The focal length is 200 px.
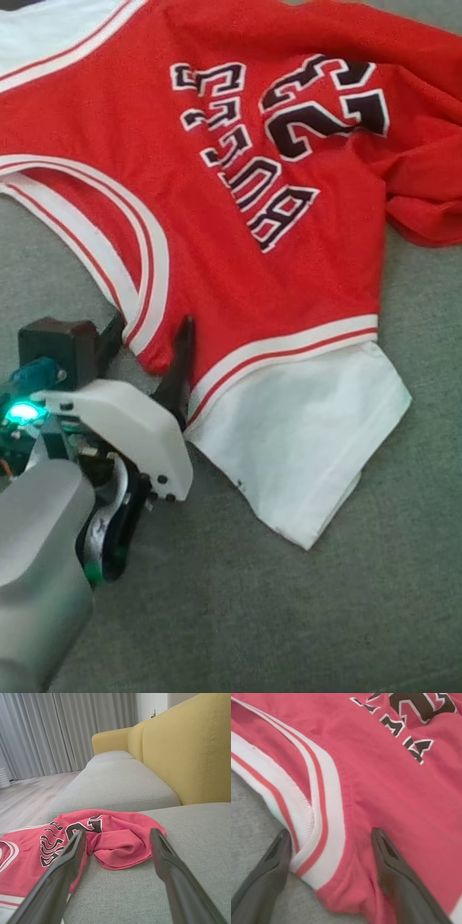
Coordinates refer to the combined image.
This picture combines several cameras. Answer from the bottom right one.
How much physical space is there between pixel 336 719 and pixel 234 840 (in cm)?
11.2

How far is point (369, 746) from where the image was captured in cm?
14.2

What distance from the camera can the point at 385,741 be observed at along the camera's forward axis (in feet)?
0.469

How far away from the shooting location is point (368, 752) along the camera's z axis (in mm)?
141

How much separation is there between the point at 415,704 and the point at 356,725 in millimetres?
82

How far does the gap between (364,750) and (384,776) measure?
0.96 inches

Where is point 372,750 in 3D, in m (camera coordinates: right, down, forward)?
(0.018, -0.040, 0.141)

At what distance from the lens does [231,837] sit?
3.40 inches

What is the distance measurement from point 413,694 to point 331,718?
9.3 cm

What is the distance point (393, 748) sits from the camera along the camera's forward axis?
0.142 m

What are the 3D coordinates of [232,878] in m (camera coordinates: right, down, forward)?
(-0.048, 0.030, 0.077)

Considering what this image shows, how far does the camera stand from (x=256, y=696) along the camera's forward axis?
0.491 feet

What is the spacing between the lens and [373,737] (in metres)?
0.144

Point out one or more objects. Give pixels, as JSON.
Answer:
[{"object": "red fabric", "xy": [415, 797]}]

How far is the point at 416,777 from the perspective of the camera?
136mm
